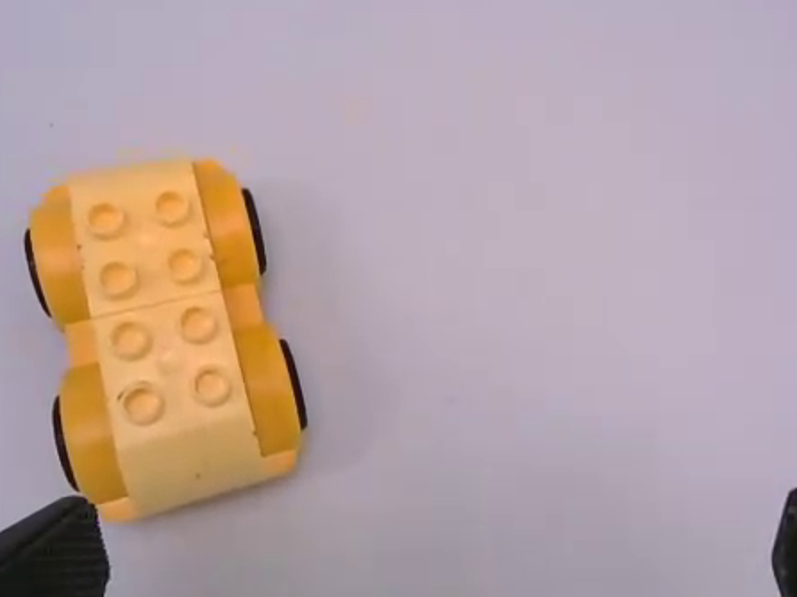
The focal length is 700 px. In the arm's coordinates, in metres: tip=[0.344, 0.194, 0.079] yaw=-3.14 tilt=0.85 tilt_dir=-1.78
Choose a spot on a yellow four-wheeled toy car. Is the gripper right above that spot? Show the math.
Yellow four-wheeled toy car: at (167, 342)
Going straight down, the gripper lands at: (342, 541)
Gap right in the image ≈ -0.049 m
Gap up in the image ≈ 0.045 m
Image right, in the arm's axes = (cos(yaw), sin(yaw)) = (cos(-3.14), sin(-3.14)) = (-1.000, -0.002)
Image up, in the arm's axes = (-sin(yaw), cos(yaw)) = (0.002, -1.000)
Move = gap right · image right + gap up · image up = -0.049 · (-1.000, -0.002) + 0.045 · (0.002, -1.000) = (0.049, -0.045) m
Goal = tip + move = (0.344, 0.194) + (0.049, -0.045) = (0.393, 0.149) m
Length of the move = √(0.049² + (-0.045)²) = 0.067 m
Lined up (within 0.02 m)? 0.067 ≥ 0.02, so no
